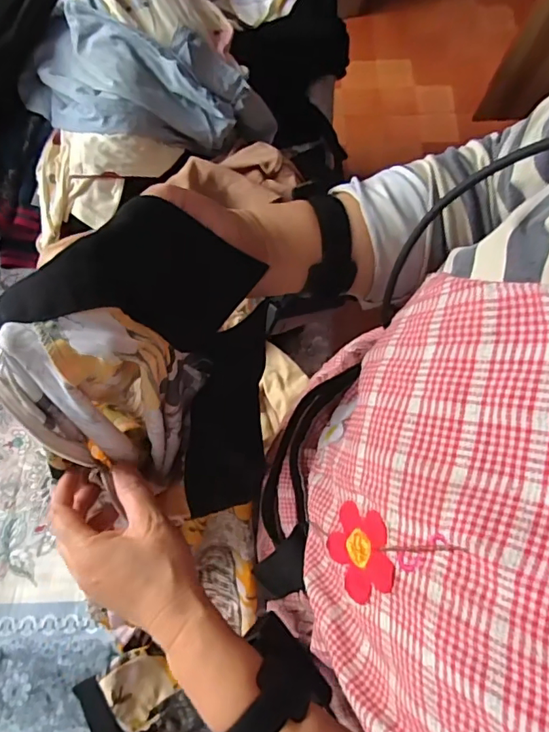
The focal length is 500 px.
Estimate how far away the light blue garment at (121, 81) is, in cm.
73.0
